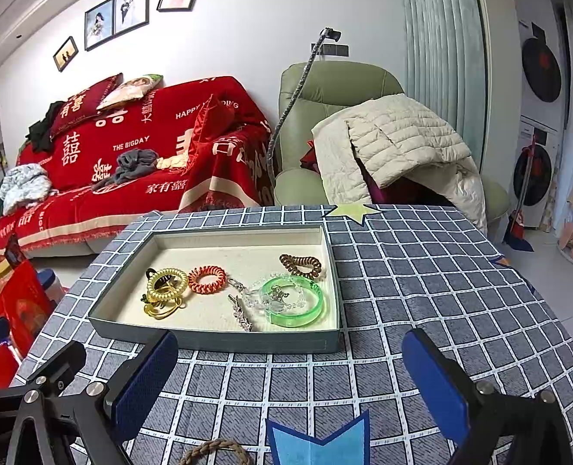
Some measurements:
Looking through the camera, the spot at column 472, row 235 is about 0.42 metres away.
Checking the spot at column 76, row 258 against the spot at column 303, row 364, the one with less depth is the spot at column 303, row 364.
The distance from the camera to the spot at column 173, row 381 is 0.21 metres.
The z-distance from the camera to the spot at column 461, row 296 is 0.29 metres.
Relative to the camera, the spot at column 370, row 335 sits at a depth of 0.25 metres.
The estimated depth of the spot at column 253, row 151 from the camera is 1.18 metres.
